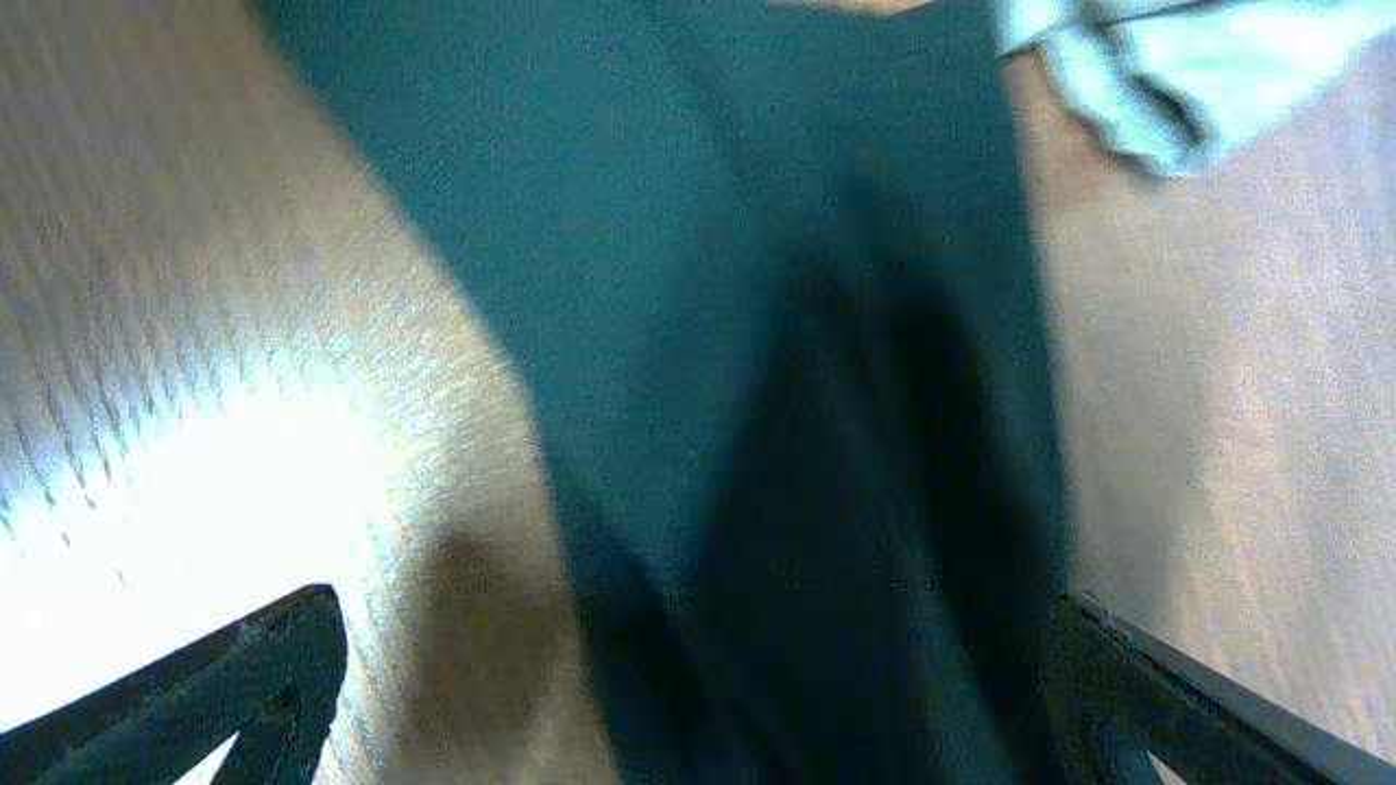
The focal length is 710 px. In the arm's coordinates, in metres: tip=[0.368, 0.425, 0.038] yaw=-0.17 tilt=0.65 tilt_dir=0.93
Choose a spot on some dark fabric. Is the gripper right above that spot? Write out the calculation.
Dark fabric: at (701, 177)
Spot straight below the gripper: (615, 599)
Error right in the image ≈ 0.015 m
Error up in the image ≈ 0.086 m
Image right, in the arm's axes = (cos(yaw), sin(yaw)) = (cos(-0.17), sin(-0.17)) = (0.986, -0.169)
Image up, in the arm's axes = (-sin(yaw), cos(yaw)) = (0.169, 0.986)
Move = error right * image right + error up * image up = 0.015 * (0.986, -0.169) + 0.086 * (0.169, 0.986) = (0.029, 0.082) m
Goal = tip + move = (0.368, 0.425) + (0.029, 0.082) = (0.397, 0.507) m
Distance to move = sqrt(0.029^2 + 0.082^2) = 0.087 m
Lined up (within 0.02 m)? 0.087 >= 0.02, so no
